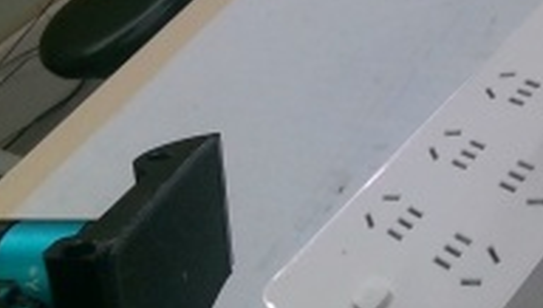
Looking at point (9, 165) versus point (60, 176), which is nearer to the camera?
point (60, 176)

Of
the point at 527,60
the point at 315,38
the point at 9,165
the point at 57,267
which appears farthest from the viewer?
the point at 9,165

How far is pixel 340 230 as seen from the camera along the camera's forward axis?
25.5cm

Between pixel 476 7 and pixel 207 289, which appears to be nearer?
pixel 207 289

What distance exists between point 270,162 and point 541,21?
164 mm

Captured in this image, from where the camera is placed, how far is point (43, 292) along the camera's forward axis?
0.277 ft

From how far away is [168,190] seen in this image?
9.0cm

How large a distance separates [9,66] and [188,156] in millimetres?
2343

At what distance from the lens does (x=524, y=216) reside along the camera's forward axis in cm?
22.0

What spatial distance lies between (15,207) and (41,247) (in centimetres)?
37.0

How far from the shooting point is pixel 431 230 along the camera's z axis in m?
0.235

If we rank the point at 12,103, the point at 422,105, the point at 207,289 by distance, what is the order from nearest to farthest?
1. the point at 207,289
2. the point at 422,105
3. the point at 12,103

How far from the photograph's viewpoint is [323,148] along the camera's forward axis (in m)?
0.340

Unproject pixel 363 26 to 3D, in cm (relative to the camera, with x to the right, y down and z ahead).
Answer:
(6.1, -8.4, 40.4)

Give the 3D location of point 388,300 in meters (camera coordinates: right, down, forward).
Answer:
(0.043, 0.054, 0.221)

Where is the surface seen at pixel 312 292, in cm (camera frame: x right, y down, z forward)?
(1.7, 5.4, 24.0)

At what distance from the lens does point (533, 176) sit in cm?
23.0

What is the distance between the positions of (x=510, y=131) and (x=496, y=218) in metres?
0.047

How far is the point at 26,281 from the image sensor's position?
0.086 metres

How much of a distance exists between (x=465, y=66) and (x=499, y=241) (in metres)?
0.147

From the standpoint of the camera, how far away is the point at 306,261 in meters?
0.251

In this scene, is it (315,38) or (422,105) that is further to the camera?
(315,38)

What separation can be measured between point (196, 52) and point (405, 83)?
0.599 feet
